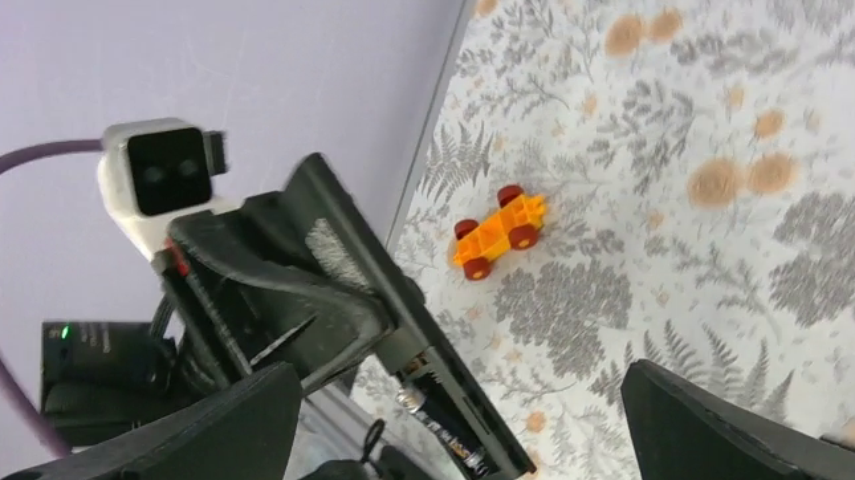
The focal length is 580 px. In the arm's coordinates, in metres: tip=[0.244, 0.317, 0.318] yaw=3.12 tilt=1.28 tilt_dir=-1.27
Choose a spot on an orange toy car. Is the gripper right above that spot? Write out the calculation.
Orange toy car: at (500, 231)
Going straight down, the gripper lands at: (837, 420)
Offset right in the image ≈ -0.255 m
Offset up in the image ≈ 0.197 m
Image right, in the arm's axes = (cos(yaw), sin(yaw)) = (cos(3.12), sin(3.12)) = (-1.000, 0.022)
Image up, in the arm's axes = (-sin(yaw), cos(yaw)) = (-0.022, -1.000)
Move = offset right * image right + offset up * image up = -0.255 * (-1.000, 0.022) + 0.197 * (-0.022, -1.000) = (0.251, -0.203) m
New position = tip + move = (0.244, 0.317) + (0.251, -0.203) = (0.495, 0.114) m
Distance to move = sqrt(0.251^2 + (-0.203)^2) = 0.323 m
Lined up (within 0.02 m)? 0.323 >= 0.02, so no
